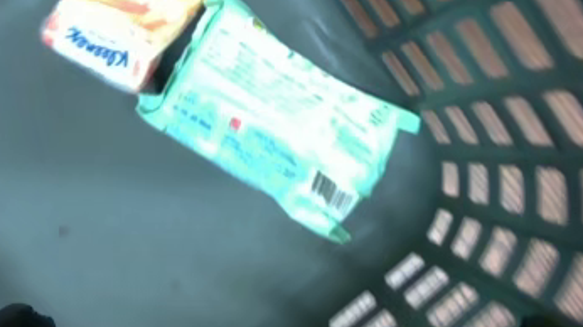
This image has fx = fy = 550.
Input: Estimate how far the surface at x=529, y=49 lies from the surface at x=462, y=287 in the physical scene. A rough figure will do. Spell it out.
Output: One hundred seven millimetres
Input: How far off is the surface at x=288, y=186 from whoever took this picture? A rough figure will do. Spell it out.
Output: Two hundred sixty-six millimetres
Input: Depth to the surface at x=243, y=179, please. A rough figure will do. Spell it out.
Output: Two hundred sixty millimetres
